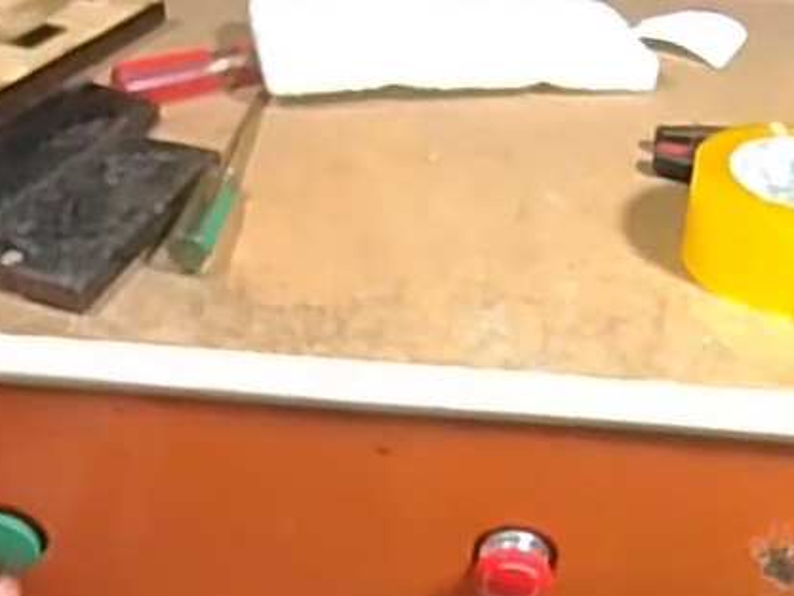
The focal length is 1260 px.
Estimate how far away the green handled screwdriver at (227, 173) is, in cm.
71.0
